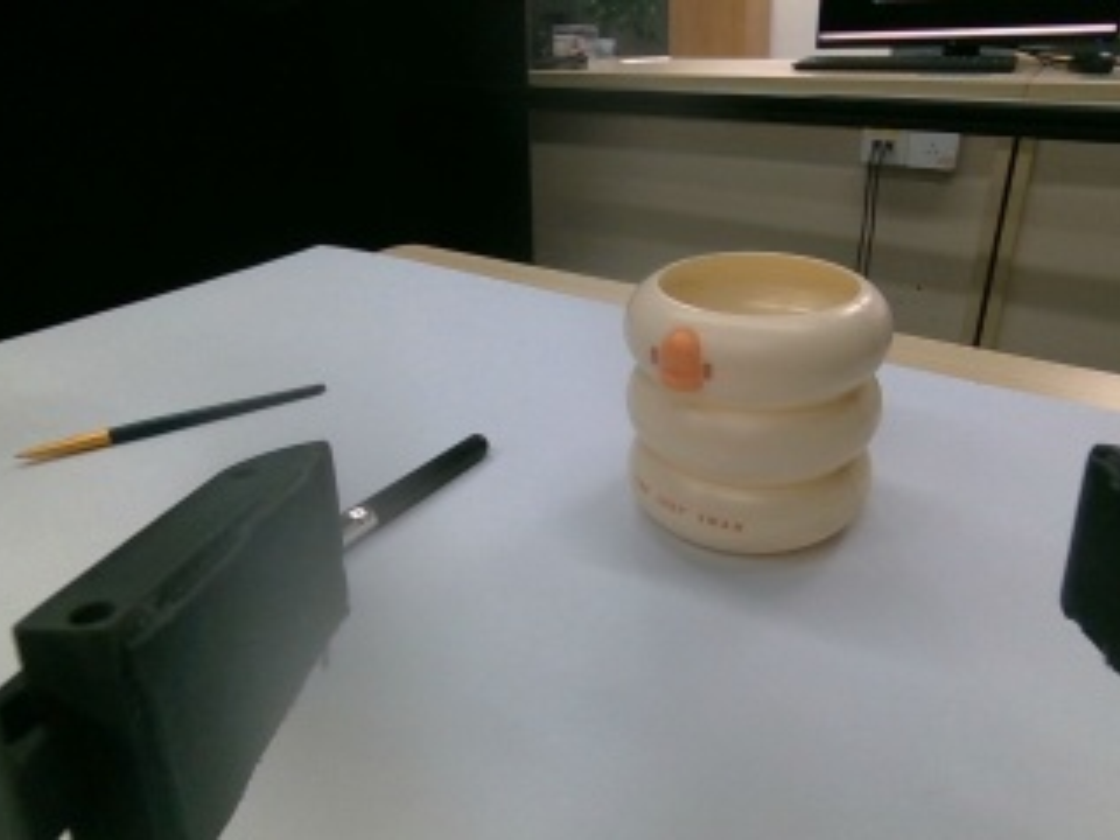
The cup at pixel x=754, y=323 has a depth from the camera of 258 millimeters.
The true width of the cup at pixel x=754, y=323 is 95 millimeters.
